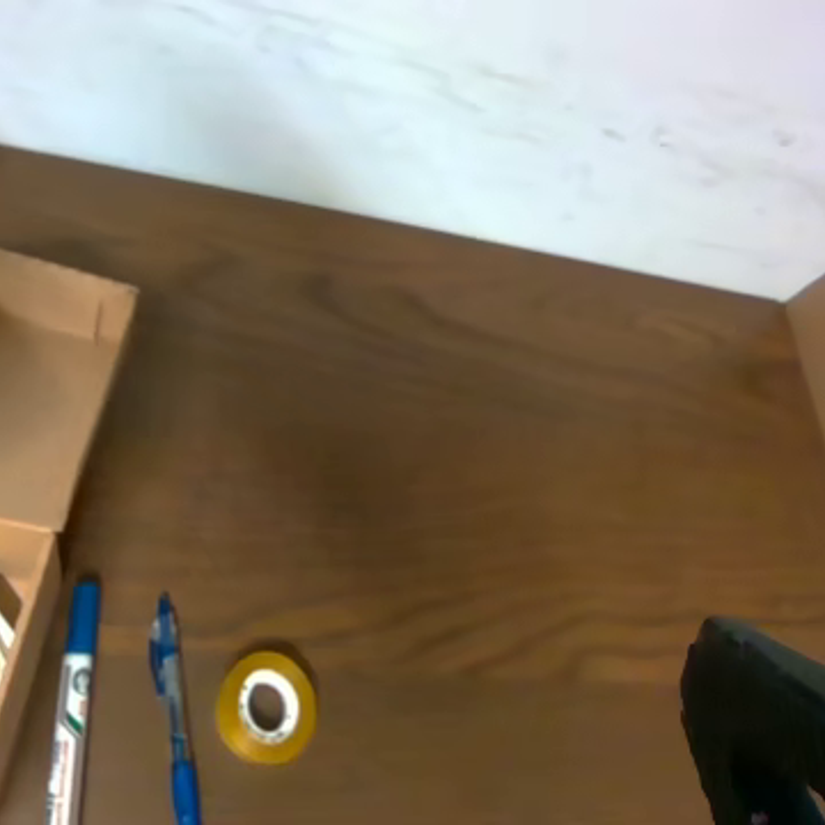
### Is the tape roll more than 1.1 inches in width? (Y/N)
Y

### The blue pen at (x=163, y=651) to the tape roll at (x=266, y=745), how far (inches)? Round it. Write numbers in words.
three inches

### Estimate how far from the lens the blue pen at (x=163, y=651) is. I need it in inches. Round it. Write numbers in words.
sixteen inches

